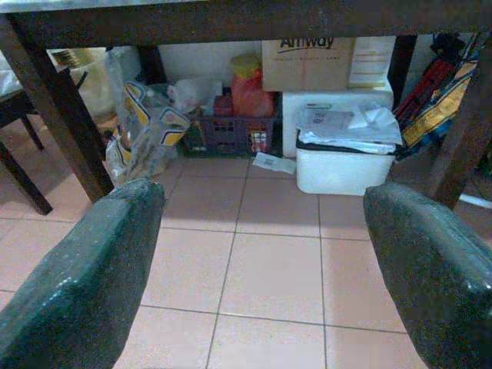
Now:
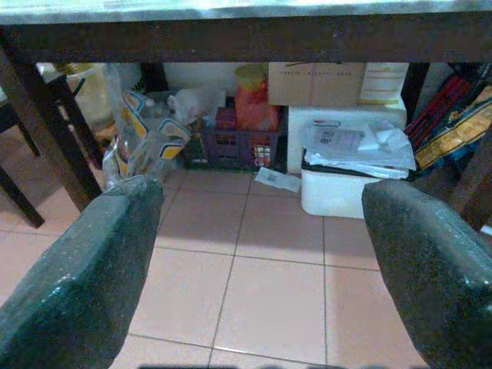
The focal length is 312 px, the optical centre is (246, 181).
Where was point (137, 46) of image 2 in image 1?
[142, 29]
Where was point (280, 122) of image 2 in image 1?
[275, 108]
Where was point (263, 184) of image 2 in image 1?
[260, 168]
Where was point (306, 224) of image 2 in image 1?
[302, 202]
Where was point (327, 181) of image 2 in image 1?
[321, 158]
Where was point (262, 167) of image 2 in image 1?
[259, 152]
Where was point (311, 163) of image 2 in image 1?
[305, 141]
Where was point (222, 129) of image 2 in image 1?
[220, 116]
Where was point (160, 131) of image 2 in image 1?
[160, 119]
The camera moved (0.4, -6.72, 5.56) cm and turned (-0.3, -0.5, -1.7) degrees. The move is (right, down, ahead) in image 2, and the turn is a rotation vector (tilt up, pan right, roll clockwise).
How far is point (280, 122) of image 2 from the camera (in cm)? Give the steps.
In image 1: (275, 108)
Lens distortion: small
Corrected for the turn = (275, 108) rotated by (0.3, 0.5, 1.7) degrees = (280, 107)
Parallax in y = 107 - 122 = -15 px
Pixels from centre = 107 - 181 = -74 px
Depth = (focal length * move down - pixels from centre * move ahead) / parallax = (312 * (-6.72) - (-74) * 5.56) / (-15) = (-2096.64 - (-411.44)) / (-15) = -1685.2 / (-15) = 112.3 cm
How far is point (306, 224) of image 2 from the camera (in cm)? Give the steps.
In image 1: (302, 202)
Lens distortion: small
Corrected for the turn = (302, 202) rotated by (0.3, 0.5, 1.7) degrees = (304, 202)
Parallax in y = 202 - 224 = -22 px
Pixels from centre = 202 - 181 = 21 px
Depth = (focal length * move down - pixels from centre * move ahead) / parallax = (312 * (-6.72) - 21 * 5.56) / (-22) = (-2096.64 - 116.76) / (-22) = -2213.4 / (-22) = 100.6 cm
